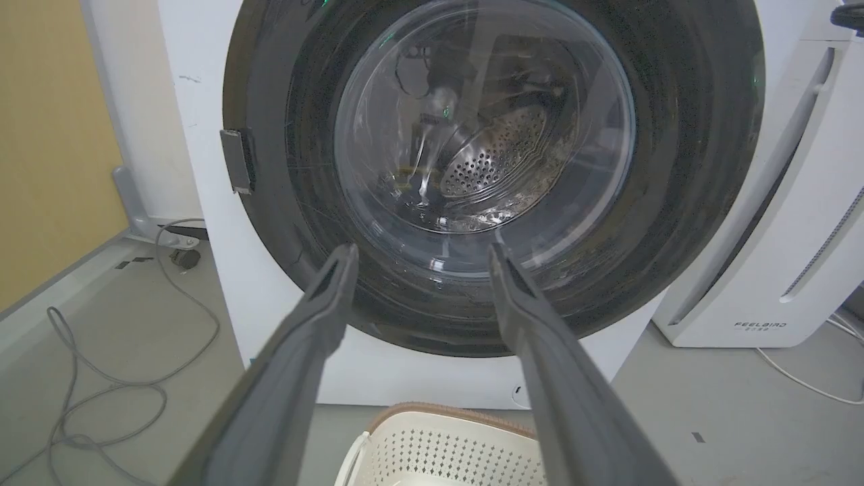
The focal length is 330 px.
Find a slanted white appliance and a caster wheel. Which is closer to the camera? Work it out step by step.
Slanted white appliance: at (442, 125), depth ≈ 37.1 cm
Caster wheel: at (184, 257), depth ≈ 87.4 cm
Depths: 37.1 < 87.4
Closer: slanted white appliance
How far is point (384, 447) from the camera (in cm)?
45.1
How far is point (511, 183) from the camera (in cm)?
41.4
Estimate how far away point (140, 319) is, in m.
0.72
